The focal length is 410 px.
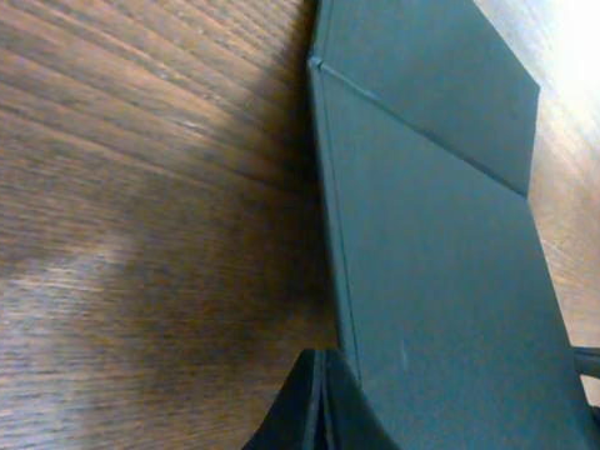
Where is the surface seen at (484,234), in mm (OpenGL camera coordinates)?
(92, -5, -197)

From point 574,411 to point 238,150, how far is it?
0.221m

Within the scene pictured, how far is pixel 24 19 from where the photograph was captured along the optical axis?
89mm

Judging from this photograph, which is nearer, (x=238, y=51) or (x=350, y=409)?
(x=350, y=409)

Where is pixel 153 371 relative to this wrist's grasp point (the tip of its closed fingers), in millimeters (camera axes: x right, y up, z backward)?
(-46, -7, -20)

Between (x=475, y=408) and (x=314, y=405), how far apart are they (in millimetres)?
105

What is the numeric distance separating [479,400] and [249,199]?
11.1 cm

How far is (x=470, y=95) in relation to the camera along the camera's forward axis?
20.4 cm

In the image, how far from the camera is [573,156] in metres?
0.343

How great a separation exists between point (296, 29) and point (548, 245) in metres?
0.292

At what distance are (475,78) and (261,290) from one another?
0.525 ft

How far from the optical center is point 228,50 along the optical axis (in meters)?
0.120

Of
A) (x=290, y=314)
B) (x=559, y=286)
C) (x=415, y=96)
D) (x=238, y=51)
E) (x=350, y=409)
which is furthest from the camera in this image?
(x=559, y=286)

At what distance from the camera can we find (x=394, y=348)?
12.0 cm

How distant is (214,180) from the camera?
0.121m

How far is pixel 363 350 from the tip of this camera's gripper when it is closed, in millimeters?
19

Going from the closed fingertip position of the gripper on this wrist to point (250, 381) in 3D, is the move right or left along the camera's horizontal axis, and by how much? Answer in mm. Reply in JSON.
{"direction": "left", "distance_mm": 21}

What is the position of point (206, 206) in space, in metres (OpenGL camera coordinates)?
(-0.027, 0.005, -0.121)

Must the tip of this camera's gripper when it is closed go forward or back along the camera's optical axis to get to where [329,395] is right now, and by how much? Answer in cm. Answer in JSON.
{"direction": "back", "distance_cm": 2.7}

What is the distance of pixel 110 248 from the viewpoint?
0.105 meters

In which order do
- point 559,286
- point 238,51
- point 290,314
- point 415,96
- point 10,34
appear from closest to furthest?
point 10,34 → point 238,51 → point 290,314 → point 415,96 → point 559,286

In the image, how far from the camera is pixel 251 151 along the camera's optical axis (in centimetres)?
12.9

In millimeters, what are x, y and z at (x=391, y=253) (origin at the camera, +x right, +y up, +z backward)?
(31, -9, -135)

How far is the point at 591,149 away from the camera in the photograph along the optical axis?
0.383 metres

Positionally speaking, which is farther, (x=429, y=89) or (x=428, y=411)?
(x=429, y=89)

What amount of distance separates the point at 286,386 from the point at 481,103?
19.6cm

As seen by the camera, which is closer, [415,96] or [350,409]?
[350,409]
